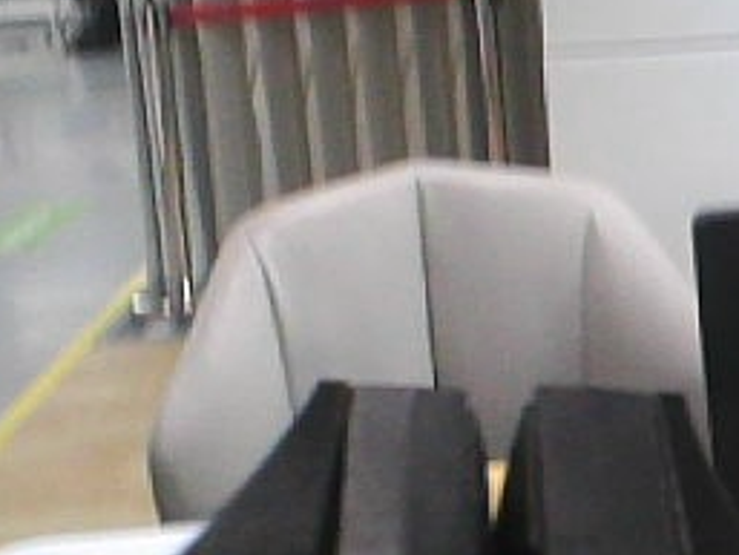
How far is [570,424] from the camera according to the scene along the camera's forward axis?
0.107 m

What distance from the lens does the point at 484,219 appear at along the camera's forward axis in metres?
1.239

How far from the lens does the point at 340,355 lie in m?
1.227

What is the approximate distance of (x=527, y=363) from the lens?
1.226 meters

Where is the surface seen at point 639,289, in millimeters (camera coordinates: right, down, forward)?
(228, 10, 1179)

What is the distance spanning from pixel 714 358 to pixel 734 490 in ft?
0.269

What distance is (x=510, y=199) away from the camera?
4.075 ft

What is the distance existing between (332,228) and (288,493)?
44.86 inches

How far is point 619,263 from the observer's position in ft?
3.919

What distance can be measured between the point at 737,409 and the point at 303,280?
472mm

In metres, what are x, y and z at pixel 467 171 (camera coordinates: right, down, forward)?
(0.088, -0.096, 1.275)

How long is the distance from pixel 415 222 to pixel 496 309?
0.107m

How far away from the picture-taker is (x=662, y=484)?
99 millimetres

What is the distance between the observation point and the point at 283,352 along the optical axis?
121.1 centimetres

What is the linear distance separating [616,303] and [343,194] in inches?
10.30

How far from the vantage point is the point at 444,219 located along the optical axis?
1.252 m

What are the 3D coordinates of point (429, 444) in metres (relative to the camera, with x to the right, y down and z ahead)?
(0.005, 0.013, 0.108)
